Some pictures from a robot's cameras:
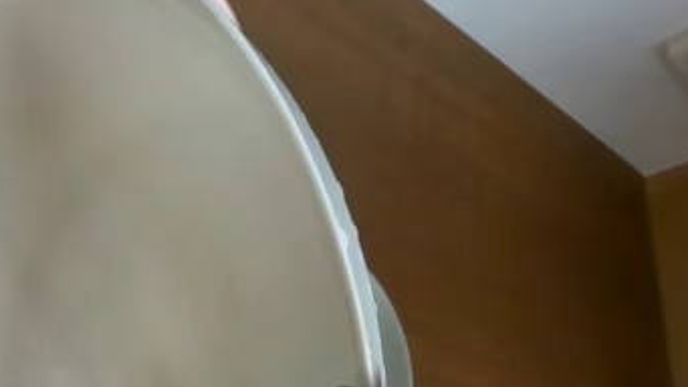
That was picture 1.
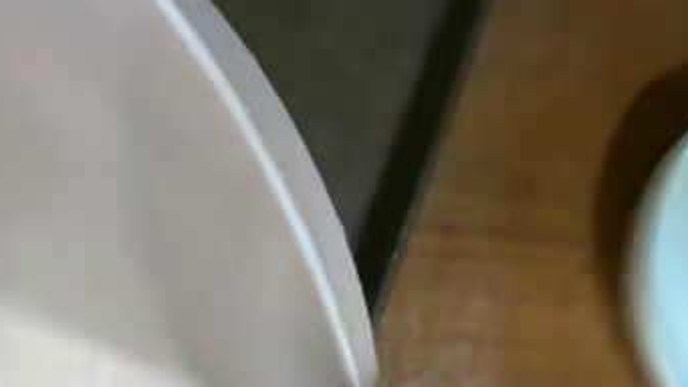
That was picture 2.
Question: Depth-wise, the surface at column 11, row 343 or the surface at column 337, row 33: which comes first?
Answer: The surface at column 11, row 343.

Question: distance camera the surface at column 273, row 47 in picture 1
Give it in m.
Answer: Approximately 0.490 meters.

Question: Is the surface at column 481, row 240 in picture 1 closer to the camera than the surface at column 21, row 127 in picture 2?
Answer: No.

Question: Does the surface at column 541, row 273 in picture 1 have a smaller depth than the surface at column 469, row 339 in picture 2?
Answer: No.

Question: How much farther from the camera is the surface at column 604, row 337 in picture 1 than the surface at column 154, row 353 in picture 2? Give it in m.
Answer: 0.542 meters.

